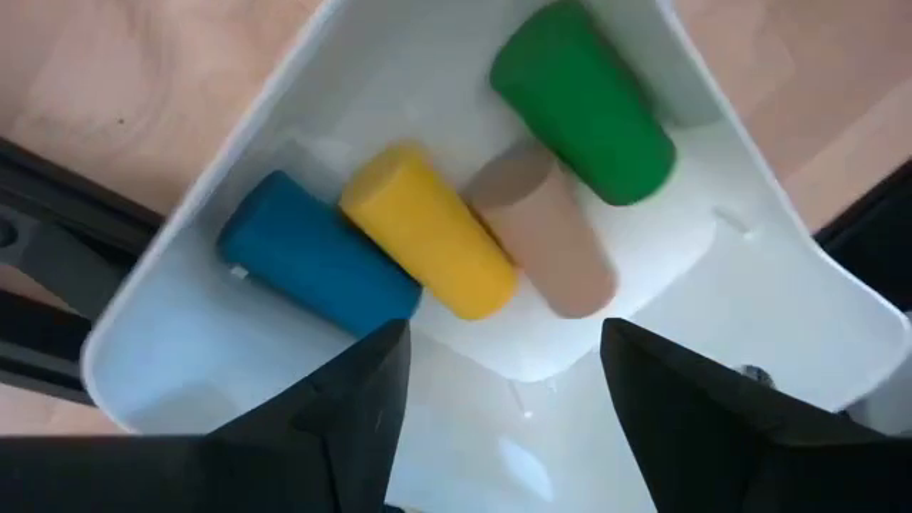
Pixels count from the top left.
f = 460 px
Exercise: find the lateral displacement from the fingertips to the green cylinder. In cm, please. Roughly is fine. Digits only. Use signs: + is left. -2
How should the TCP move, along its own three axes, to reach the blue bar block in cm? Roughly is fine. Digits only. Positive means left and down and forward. (6, -1, 3)
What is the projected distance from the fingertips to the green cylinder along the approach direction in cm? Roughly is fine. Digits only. 4
